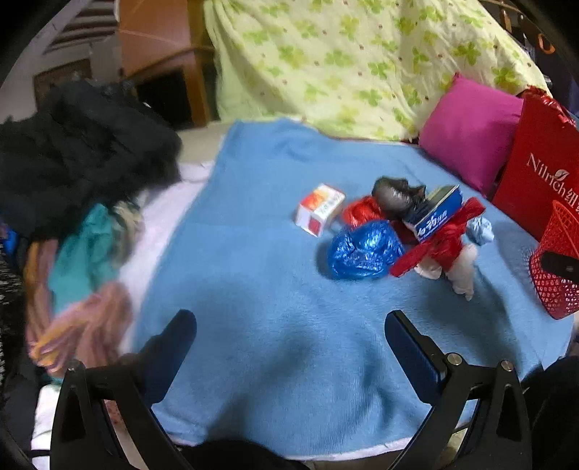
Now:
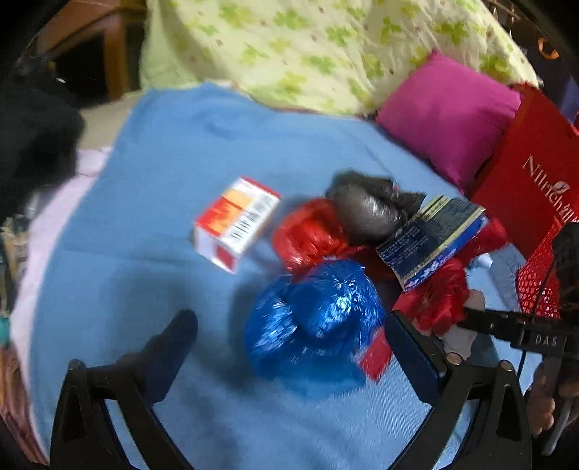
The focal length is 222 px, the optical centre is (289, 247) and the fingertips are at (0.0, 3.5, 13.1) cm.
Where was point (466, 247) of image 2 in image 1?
[458, 215]
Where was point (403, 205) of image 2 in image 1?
[414, 193]
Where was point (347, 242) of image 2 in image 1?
[384, 217]
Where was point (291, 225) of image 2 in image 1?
[351, 207]
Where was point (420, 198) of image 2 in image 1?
[423, 187]
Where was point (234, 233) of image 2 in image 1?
[321, 210]
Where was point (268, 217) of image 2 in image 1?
[338, 205]
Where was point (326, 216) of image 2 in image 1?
[372, 203]
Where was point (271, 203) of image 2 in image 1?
[340, 197]
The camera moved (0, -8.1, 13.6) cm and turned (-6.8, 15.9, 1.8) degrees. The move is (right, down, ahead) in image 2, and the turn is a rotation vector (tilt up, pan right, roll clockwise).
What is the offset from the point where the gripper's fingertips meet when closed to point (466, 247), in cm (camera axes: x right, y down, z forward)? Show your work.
Same point in image 1: (458, 215)
Lens distortion: too large to triangulate
Depth by eye ≈ 15.3 cm
Right of the camera ≈ 16.0 cm
Down from the camera ≈ 0.0 cm
From the fingertips = (right, down, depth) - fingertips = (16.0, 0.0, 15.3) - (0.0, 3.5, 13.1) = (16.0, -3.5, 2.2) cm
Between the fingers? no
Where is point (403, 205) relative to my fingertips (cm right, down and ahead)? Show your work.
Same point in image 1: (414, 193)
Lens distortion: too large to triangulate
Depth by eye ≈ 16.2 cm
Right of the camera ≈ 9.4 cm
Down from the camera ≈ -3.4 cm
From the fingertips = (right, down, depth) - fingertips = (9.4, -3.4, 16.2) - (0.0, 3.5, 13.1) = (9.4, -6.9, 3.1) cm
Between the fingers? no
